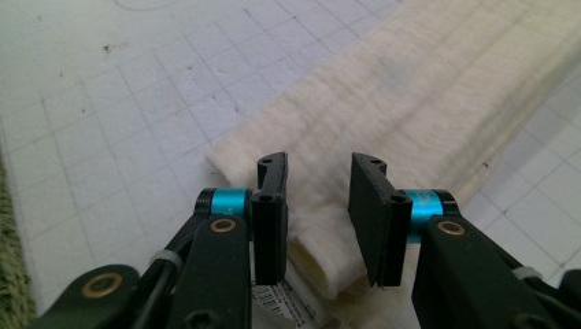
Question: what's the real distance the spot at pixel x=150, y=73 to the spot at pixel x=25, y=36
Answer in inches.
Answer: Straight line: 3.4 in.

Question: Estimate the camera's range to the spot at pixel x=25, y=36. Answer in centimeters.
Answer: Its depth is about 17.1 cm.

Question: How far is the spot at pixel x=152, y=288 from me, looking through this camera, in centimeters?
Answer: Looks like 5.5 cm.

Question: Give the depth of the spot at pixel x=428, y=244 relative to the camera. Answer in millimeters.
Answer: The depth is 66 mm.

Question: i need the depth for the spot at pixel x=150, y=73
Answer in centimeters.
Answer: It's about 15.4 cm away.

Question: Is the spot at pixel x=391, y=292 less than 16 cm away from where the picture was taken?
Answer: Yep.

